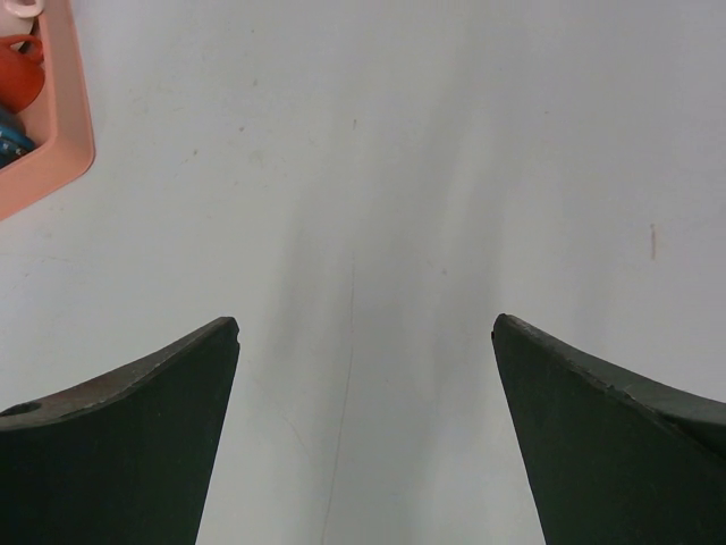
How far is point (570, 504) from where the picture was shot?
9.4 cm

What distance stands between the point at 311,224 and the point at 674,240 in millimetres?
255

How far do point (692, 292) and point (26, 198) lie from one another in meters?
0.549

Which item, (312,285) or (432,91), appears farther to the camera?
(432,91)

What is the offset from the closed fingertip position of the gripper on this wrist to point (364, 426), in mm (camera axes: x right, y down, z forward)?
(3, 87, 139)

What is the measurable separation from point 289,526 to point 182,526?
0.200 m

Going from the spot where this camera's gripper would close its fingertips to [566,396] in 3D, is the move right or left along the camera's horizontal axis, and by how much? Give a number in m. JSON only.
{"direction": "right", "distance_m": 0.046}

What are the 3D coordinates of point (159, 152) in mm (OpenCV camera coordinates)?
(-189, -107, 414)

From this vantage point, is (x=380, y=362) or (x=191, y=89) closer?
(x=380, y=362)

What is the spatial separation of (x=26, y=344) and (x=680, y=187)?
20.49 inches

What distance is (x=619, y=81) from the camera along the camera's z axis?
1.116 ft

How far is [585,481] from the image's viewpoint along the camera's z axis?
0.088m

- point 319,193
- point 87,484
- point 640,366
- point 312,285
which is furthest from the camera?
point 319,193

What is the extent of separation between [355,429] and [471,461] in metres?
0.075

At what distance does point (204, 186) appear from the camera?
388 millimetres

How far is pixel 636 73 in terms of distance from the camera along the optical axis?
1.114ft

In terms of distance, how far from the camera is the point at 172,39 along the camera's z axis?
46.5 centimetres

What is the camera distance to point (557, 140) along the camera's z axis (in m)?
0.333

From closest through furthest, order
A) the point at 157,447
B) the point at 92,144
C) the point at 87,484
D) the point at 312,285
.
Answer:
1. the point at 87,484
2. the point at 157,447
3. the point at 312,285
4. the point at 92,144

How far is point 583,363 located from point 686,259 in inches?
9.68

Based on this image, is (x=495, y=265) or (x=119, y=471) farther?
(x=495, y=265)

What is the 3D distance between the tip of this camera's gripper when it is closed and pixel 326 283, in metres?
0.181

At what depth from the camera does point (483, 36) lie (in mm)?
382

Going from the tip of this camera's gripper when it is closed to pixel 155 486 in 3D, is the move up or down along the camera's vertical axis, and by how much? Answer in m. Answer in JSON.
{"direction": "down", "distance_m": 0.030}

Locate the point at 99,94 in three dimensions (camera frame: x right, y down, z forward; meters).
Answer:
(-0.271, -0.178, 0.459)

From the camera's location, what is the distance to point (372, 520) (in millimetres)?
269

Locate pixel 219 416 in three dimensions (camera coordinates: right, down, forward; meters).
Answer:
(-0.042, 0.044, 0.132)
